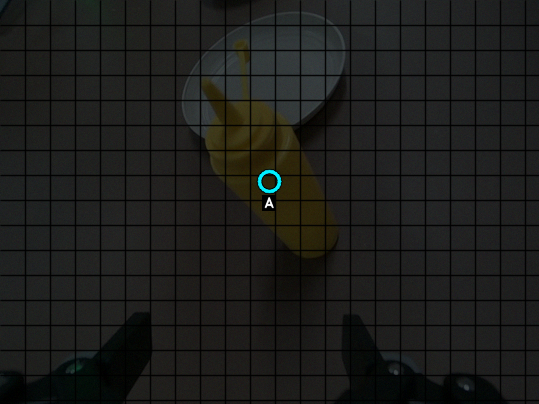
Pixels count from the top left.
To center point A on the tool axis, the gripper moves 1.0 centimetres right and 7.0 centimetres up.
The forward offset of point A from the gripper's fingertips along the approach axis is 1.4 centimetres.
